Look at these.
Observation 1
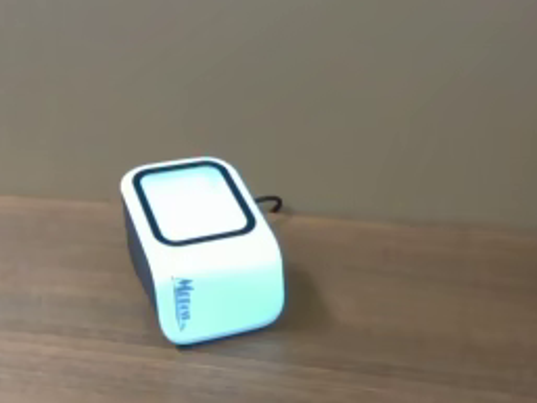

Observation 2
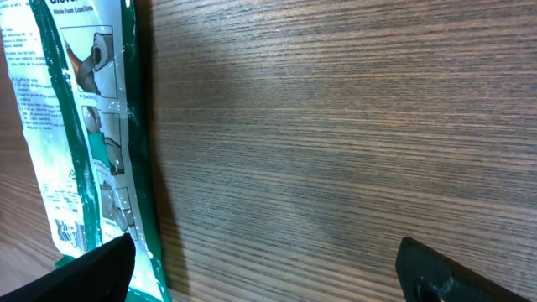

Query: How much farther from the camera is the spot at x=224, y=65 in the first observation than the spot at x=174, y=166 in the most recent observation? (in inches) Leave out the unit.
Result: 16.6
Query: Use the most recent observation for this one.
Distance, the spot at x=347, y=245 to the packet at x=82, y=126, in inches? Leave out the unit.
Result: 7.3
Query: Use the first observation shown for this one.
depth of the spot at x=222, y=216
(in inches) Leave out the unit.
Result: 18.4
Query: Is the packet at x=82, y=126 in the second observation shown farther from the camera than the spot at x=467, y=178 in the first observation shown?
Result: nope
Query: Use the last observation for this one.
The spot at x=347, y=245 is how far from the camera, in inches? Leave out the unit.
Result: 5.3
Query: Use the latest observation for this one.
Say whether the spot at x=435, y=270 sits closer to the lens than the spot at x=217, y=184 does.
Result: yep
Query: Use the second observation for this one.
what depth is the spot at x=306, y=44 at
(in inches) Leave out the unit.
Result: 4.5
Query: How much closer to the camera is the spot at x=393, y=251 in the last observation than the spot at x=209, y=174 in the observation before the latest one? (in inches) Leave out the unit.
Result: 14.7
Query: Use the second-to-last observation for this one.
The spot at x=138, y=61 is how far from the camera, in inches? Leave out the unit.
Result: 23.9
